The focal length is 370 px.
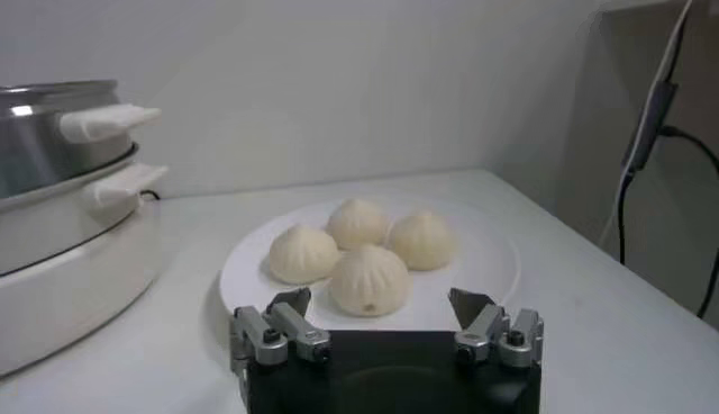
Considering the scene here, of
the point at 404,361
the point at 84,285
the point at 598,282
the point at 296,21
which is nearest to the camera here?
the point at 404,361

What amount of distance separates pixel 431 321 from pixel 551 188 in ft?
1.799

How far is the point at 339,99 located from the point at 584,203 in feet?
1.824

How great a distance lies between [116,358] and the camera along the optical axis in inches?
12.52

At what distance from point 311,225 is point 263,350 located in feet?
1.181

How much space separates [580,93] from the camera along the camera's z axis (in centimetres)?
68.2

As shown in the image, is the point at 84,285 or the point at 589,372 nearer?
the point at 589,372

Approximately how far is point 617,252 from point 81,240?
757 mm

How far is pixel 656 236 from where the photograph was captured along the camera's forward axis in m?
0.780

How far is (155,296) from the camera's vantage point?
0.399 m

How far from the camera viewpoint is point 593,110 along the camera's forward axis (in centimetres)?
69.7

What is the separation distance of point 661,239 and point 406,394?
2.935 feet

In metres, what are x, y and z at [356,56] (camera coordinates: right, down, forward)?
(-0.012, -0.256, 0.620)

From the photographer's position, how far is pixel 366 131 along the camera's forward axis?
671 millimetres

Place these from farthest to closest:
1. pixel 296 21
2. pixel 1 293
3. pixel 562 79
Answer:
pixel 562 79 > pixel 296 21 > pixel 1 293

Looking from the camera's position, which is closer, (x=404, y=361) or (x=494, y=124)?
(x=404, y=361)

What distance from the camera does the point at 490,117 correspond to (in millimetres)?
684

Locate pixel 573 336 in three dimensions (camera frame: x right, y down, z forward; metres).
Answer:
(0.185, 0.113, 0.322)

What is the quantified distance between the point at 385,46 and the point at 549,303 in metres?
0.470

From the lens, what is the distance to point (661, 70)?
624mm

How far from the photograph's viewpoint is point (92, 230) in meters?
0.328

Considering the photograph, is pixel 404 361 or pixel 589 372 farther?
pixel 589 372

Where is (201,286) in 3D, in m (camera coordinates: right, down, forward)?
(-0.183, 0.088, 0.414)
